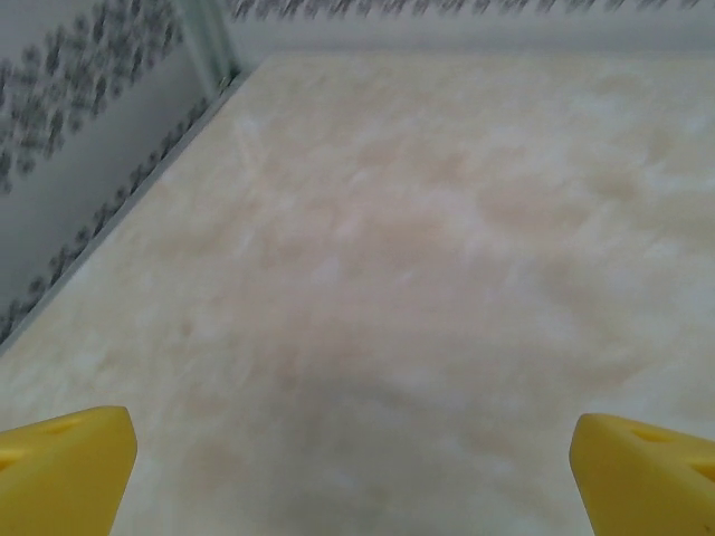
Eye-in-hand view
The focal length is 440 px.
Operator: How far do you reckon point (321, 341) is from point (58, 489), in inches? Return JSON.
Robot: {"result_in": 7.0}
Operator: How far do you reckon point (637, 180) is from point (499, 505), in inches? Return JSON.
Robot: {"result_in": 9.3}
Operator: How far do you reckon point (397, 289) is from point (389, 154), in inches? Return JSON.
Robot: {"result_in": 5.4}
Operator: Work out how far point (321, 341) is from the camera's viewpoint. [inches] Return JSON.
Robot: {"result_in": 9.7}
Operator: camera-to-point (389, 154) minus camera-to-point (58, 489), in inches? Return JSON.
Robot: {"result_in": 11.1}
